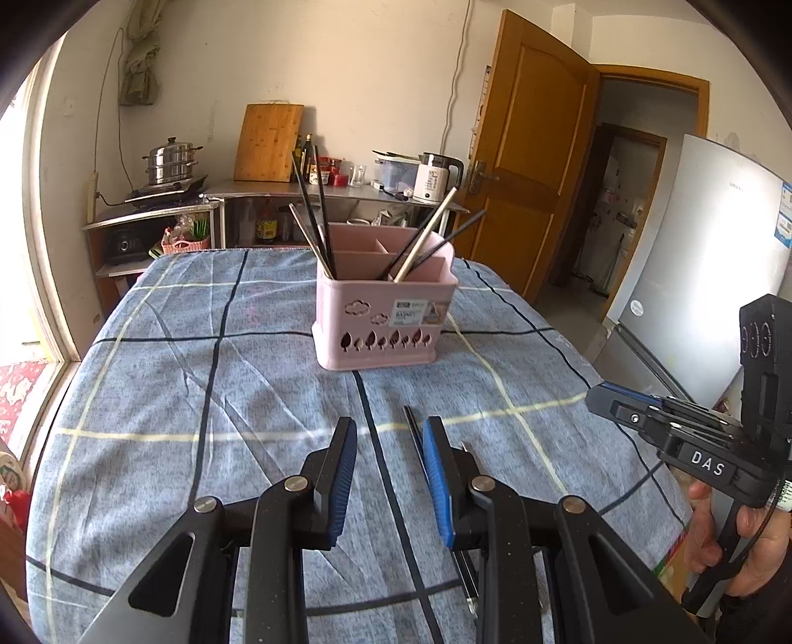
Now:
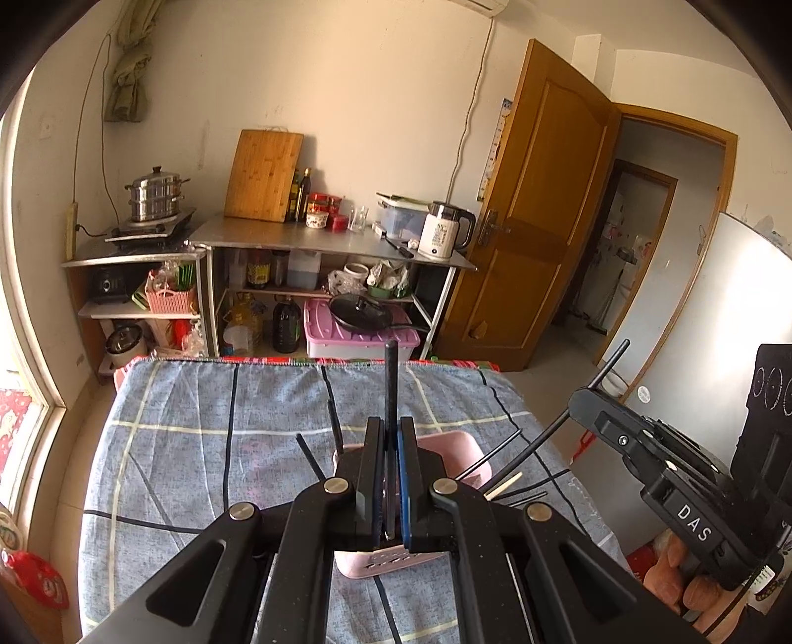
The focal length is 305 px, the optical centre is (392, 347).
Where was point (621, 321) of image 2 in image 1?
[622, 280]
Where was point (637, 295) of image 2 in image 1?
[636, 252]
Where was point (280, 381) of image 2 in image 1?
[284, 256]
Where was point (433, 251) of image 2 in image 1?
[427, 196]
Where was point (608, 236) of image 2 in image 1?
[606, 201]
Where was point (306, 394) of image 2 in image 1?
[306, 262]
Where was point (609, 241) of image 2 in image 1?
[608, 205]
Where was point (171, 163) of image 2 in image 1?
[183, 137]
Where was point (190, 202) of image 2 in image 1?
[202, 169]
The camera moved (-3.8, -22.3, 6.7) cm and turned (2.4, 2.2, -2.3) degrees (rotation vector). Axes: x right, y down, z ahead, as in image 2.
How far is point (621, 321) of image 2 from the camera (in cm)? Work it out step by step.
In image 1: (622, 280)
Lens distortion: too large to triangulate
Estimated depth ≈ 224.3 cm
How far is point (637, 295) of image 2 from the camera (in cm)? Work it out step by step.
In image 1: (636, 252)
Lens distortion: too large to triangulate
Estimated depth ≈ 205.4 cm
